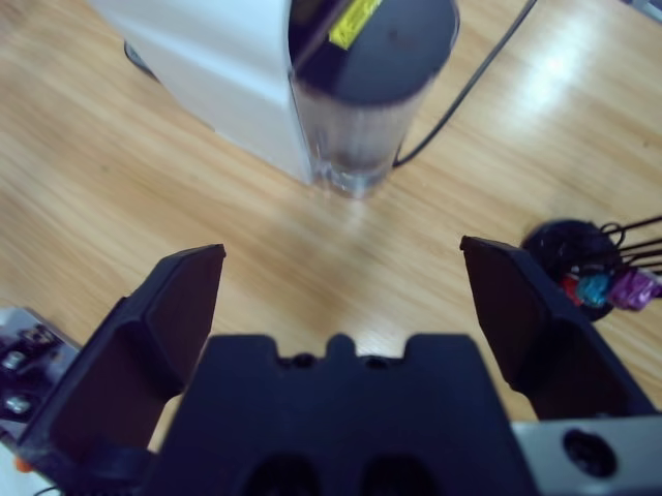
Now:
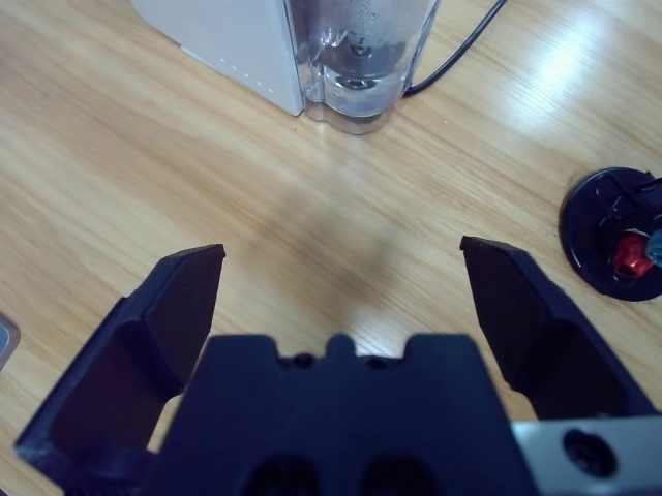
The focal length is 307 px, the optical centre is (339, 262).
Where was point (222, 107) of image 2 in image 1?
[251, 179]
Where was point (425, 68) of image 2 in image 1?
[410, 143]
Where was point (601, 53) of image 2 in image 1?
[556, 120]
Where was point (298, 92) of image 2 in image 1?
[310, 169]
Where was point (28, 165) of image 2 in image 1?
[99, 226]
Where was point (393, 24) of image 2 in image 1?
[378, 147]
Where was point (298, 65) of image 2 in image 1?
[311, 160]
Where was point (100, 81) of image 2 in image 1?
[153, 157]
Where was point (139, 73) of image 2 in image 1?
[184, 151]
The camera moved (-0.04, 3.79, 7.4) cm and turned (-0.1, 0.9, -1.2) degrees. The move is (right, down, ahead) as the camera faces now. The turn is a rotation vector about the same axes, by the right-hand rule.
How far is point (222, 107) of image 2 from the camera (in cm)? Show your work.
Match in image 1: (251, 179)
Lens distortion: small
With the camera's turn undone = (251, 179) rotated by (0.1, -0.9, 1.2) degrees = (247, 176)
Parallax in y = 176 − 107 = 69 px
Pixels from centre = 176 − 262 = -86 px
Depth = (focal length × move down − pixels from centre × move ahead) / parallax = (307 × 3.79 − (-86) × 7.4) / 69 = (1163.53 − (-636.4)) / 69 = 1799.93 / 69 = 26.1 cm
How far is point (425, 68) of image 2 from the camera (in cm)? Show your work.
Match in image 1: (410, 143)
Lens distortion: small
With the camera's turn undone = (410, 143) rotated by (0.1, -0.9, 1.2) degrees = (407, 144)
Parallax in y = 144 − 68 = 76 px
Pixels from centre = 144 − 262 = -118 px
Depth = (focal length × move down − pixels from centre × move ahead) / parallax = (307 × 3.79 − (-118) × 7.4) / 76 = (1163.53 − (-873.2)) / 76 = 2036.73 / 76 = 26.8 cm
